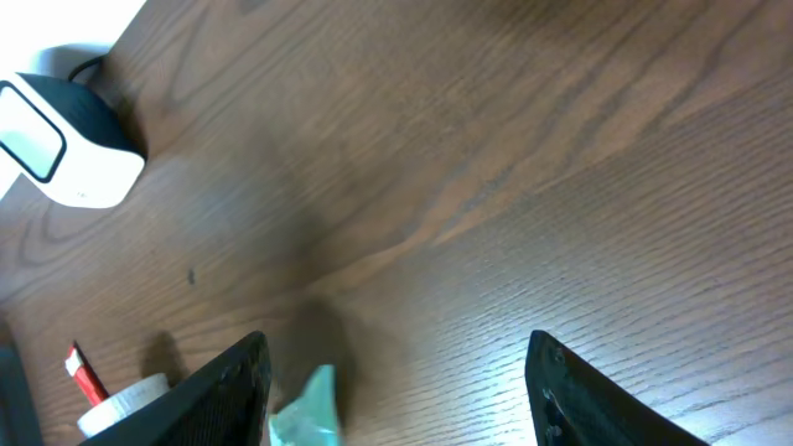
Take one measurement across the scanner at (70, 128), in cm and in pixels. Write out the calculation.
Physical size ≈ 10.4 cm
Opposite edges: (24, 174), (101, 98)
Size in the image = sqrt((101 - 24)^2 + (174 - 98)^2) = 108 px
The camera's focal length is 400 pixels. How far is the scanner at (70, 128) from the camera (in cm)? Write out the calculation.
Distance from the camera = focal length * physical size / size in the image = 400 * 10.4 / 108 = 38.5 cm
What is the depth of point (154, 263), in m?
0.43
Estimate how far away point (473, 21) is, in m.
0.26
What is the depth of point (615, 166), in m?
0.23
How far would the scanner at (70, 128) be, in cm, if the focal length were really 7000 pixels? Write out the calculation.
Distance from the camera = focal length * physical size / size in the image = 7000 * 10.4 / 108 = 674.1 cm
